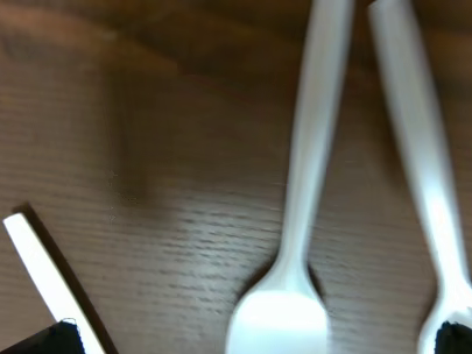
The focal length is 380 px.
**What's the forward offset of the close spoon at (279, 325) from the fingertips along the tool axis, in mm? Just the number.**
35

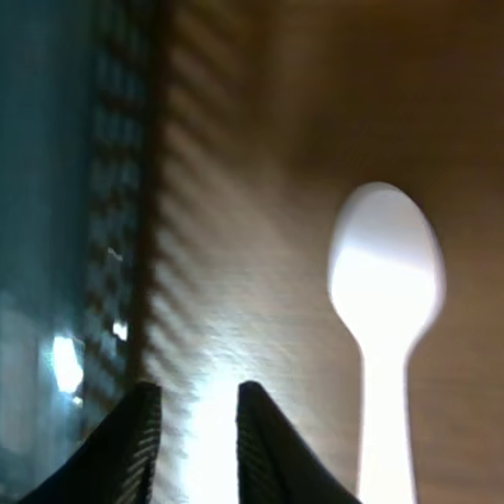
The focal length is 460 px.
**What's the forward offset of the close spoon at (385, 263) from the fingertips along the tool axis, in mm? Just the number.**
64

